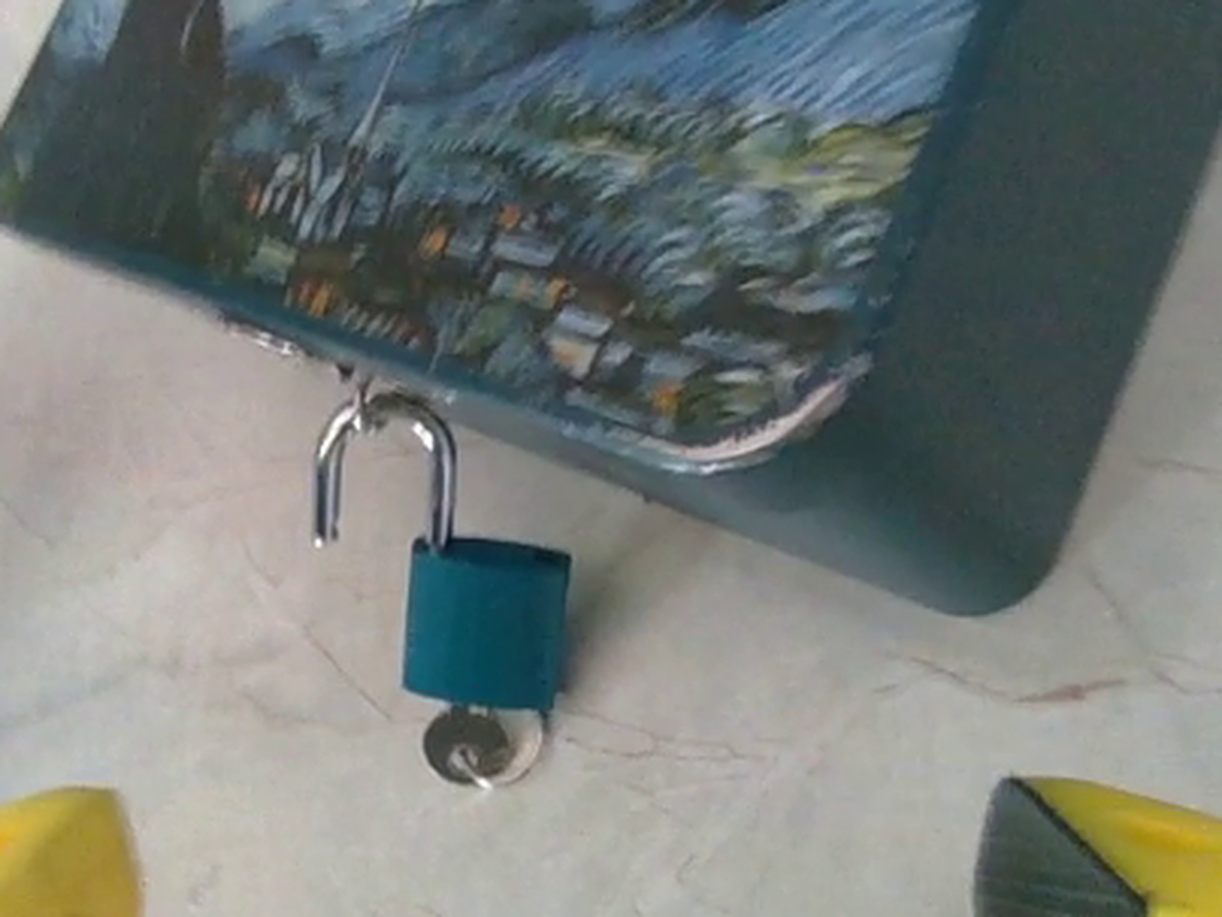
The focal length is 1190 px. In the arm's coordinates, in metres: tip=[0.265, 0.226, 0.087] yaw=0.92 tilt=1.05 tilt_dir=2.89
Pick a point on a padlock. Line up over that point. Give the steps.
Padlock: pixel (485, 615)
Spot straight below the gripper: (901, 899)
Offset right in the image ≈ -0.049 m
Offset up in the image ≈ 0.039 m
Image right, in the arm's axes = (cos(yaw), sin(yaw)) = (cos(0.92), sin(0.92)) = (0.606, 0.796)
Image up, in the arm's axes = (-sin(yaw), cos(yaw)) = (-0.796, 0.606)
Move = offset right × image right + offset up × image up = -0.049 × (0.606, 0.796) + 0.039 × (-0.796, 0.606) = (-0.061, -0.015) m
New position = tip + move = (0.265, 0.226) + (-0.061, -0.015) = (0.204, 0.211) m
Length of the move = √((-0.061)² + (-0.015)²) = 0.063 m
Lined up before the move (within 0.02 m)? 0.063 ≥ 0.02, so no
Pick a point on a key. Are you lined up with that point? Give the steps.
Key: pixel (479, 749)
Spot straight below the gripper: (901, 899)
Offset right in the image ≈ -0.066 m
Offset up in the image ≈ 0.025 m
Image right, in the arm's axes = (cos(yaw), sin(yaw)) = (cos(0.92), sin(0.92)) = (0.606, 0.796)
Image up, in the arm's axes = (-sin(yaw), cos(yaw)) = (-0.796, 0.606)
Move = offset right × image right + offset up × image up = -0.066 × (0.606, 0.796) + 0.025 × (-0.796, 0.606) = (-0.060, -0.037) m
New position = tip + move = (0.265, 0.226) + (-0.060, -0.037) = (0.205, 0.189) m
Length of the move = √((-0.060)² + (-0.037)²) = 0.070 m
Lined up (within 0.02 m)? 0.070 ≥ 0.02, so no
